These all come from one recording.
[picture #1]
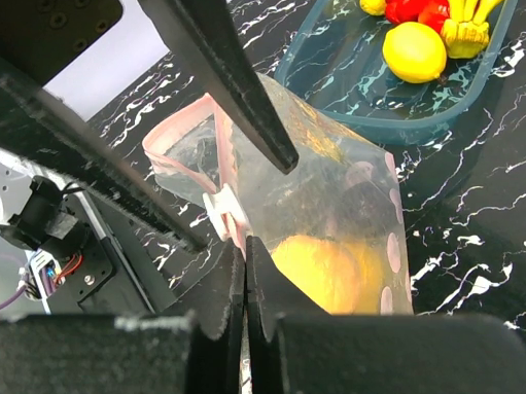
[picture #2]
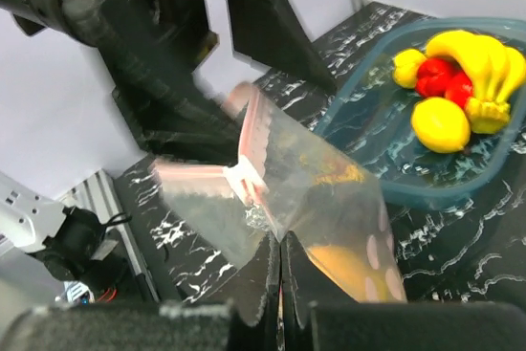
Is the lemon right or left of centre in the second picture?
Right
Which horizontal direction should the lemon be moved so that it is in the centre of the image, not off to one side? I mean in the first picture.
Left
